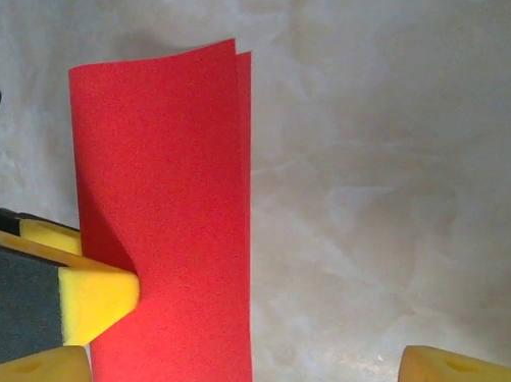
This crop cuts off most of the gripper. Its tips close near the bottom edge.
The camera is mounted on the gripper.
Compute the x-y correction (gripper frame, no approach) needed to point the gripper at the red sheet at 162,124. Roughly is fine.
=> 3cm left, then 3cm up.
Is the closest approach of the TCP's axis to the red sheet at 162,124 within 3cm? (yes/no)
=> no
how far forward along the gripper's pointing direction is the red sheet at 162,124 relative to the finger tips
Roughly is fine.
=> Roughly 10cm.
